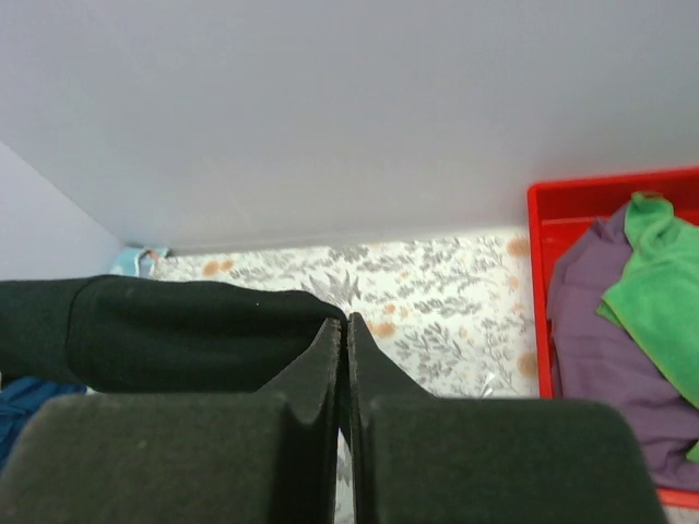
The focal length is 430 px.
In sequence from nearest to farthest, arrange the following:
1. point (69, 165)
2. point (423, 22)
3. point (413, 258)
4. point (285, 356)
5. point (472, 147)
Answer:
point (285, 356) → point (423, 22) → point (472, 147) → point (413, 258) → point (69, 165)

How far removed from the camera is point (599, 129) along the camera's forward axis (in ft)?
1.876

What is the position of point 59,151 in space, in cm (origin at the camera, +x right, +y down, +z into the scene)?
(-54.7, -21.8, 79.9)

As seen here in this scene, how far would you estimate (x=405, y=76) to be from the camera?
561 millimetres

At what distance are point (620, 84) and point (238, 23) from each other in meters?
0.482

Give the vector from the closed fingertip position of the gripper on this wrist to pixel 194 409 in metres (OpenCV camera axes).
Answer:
(-0.011, -0.008, -0.115)

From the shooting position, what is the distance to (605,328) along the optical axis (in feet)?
1.642

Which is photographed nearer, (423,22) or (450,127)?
(423,22)

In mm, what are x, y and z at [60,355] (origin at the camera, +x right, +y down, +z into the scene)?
(-117, 36, 172)

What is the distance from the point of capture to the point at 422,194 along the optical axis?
0.729 m

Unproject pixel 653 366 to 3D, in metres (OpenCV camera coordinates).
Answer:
(0.326, 0.107, 0.455)

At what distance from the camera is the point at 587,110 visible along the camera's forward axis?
0.555 m

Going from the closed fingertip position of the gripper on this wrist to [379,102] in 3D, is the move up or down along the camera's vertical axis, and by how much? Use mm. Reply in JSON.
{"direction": "up", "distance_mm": 250}

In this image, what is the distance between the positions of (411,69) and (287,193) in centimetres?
32.7

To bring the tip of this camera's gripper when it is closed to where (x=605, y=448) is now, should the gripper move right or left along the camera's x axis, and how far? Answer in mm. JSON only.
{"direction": "right", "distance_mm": 21}

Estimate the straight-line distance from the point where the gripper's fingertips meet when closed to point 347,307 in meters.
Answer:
0.595

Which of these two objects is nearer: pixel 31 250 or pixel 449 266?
pixel 449 266

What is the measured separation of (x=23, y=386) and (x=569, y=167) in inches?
37.51

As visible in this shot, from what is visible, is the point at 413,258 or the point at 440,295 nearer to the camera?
the point at 440,295

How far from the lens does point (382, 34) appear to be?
1.712 ft

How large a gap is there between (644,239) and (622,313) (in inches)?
5.24

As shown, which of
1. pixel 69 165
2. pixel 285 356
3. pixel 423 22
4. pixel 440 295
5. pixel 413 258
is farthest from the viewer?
pixel 69 165

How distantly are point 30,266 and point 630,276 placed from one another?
1021 mm

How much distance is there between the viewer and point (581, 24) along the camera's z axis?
47.4 cm

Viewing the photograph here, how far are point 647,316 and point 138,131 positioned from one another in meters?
0.788

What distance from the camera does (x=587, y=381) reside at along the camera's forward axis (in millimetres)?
487

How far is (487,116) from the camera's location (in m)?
0.587
